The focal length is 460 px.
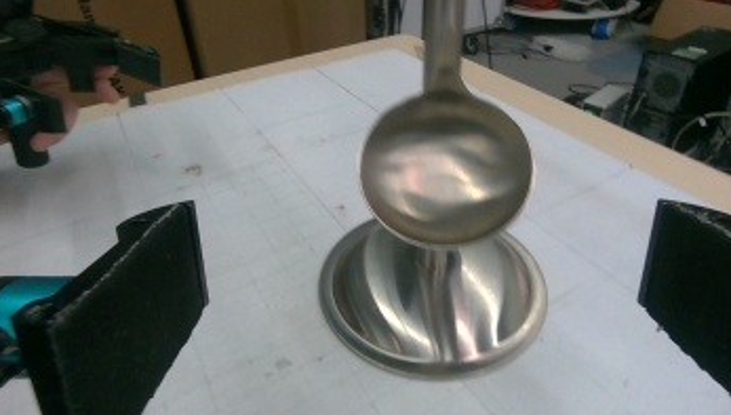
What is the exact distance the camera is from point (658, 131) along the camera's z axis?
1.46 metres

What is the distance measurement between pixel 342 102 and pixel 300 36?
1.66 metres

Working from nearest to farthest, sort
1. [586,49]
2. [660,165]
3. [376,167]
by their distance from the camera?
[376,167], [660,165], [586,49]

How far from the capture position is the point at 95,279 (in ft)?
0.20

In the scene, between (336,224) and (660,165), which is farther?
(660,165)

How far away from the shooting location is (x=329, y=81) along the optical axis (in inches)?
23.05

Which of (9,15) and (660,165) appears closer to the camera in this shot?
(9,15)

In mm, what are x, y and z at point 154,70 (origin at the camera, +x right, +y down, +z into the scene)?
(-164, -107, 356)

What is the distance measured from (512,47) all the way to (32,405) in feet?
8.70

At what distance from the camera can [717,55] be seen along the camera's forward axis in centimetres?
133.3

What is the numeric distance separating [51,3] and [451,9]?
1.90 meters

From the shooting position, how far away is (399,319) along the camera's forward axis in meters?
0.27

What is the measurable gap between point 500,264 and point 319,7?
1.97 metres

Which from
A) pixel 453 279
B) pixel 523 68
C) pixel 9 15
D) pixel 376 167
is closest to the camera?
pixel 376 167

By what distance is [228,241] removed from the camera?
347mm

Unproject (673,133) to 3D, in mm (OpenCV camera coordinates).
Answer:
(988, -237, 1444)

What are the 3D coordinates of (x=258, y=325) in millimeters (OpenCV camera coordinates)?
(-66, 73, 284)

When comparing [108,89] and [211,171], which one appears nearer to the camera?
[108,89]

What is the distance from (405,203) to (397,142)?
27 mm

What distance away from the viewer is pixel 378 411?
23.6 cm

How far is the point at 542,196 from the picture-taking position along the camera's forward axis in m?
0.37

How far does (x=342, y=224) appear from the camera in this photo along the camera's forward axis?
35.6cm
